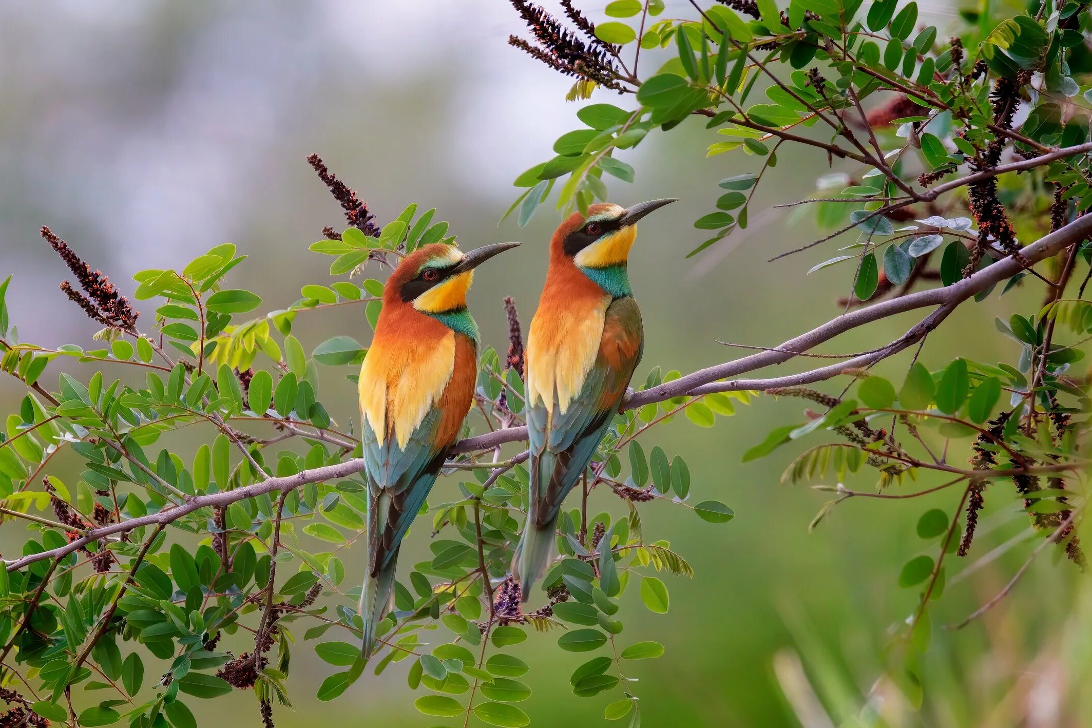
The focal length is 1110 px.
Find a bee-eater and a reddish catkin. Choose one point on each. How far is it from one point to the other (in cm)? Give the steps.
Bee-eater: at (413, 400), depth ≈ 66.5 cm
Reddish catkin: at (979, 484), depth ≈ 58.1 cm
Offset across the image ≈ 30.6 cm
Depth offset = 66.5 - 58.1 = 8.4 cm
Total distance = √(offset across the image² + depth offset²) = √(30.6² + 8.4²) = 31.7 cm
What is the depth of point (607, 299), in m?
0.664
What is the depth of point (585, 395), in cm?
62.6
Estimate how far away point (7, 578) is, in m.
0.670
